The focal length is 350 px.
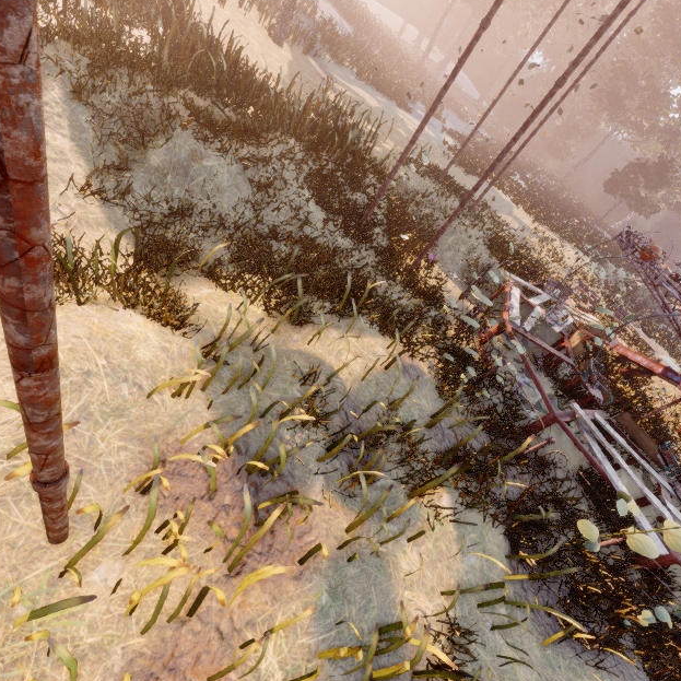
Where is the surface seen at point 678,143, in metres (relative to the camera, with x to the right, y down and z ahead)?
(46.39, -27.03, 48.50)

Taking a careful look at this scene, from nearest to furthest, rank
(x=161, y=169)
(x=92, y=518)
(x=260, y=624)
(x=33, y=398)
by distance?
1. (x=33, y=398)
2. (x=92, y=518)
3. (x=260, y=624)
4. (x=161, y=169)

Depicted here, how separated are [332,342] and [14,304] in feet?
20.9

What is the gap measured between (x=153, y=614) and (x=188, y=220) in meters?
7.24

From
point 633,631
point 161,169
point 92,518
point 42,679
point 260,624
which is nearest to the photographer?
point 42,679

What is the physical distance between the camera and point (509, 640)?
530 cm

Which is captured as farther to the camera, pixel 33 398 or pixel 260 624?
pixel 260 624

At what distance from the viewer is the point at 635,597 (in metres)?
6.64

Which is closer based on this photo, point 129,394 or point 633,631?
point 129,394

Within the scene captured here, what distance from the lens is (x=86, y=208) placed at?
6417mm

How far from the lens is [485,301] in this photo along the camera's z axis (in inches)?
303

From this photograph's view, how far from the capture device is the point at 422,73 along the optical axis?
152 feet

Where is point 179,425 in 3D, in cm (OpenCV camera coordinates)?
(-213, 113, 463)

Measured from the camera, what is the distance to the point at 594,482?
28.2 ft

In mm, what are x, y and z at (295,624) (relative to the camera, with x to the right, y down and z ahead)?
(-506, 3212, 3937)

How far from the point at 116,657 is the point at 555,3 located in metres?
79.9

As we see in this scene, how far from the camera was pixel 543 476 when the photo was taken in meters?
7.38

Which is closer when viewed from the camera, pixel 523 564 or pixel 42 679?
pixel 42 679

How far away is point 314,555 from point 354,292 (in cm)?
568

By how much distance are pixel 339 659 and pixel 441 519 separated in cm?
241

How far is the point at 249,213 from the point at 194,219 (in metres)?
1.47

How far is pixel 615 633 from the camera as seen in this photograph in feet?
19.5

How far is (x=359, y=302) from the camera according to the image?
825 cm
